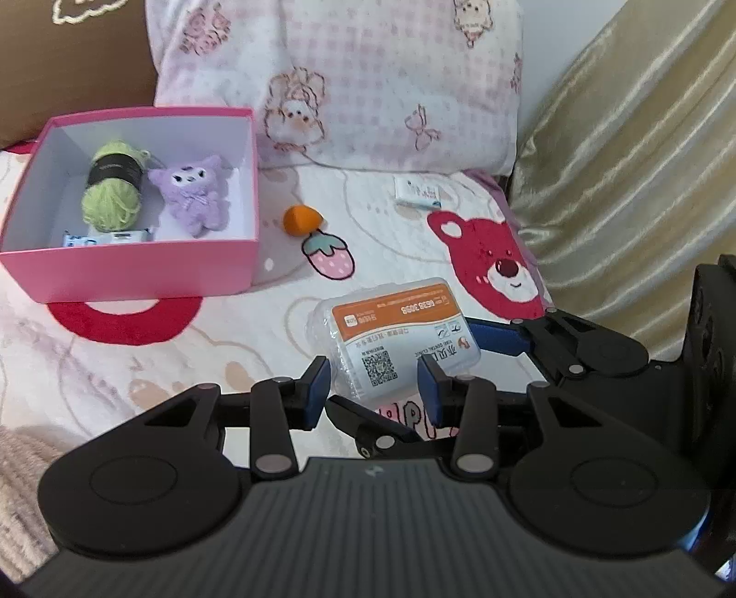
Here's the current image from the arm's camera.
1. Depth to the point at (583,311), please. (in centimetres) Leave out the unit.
74.0
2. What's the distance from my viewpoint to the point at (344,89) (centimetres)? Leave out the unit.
45.1
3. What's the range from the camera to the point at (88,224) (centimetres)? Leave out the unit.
32.1
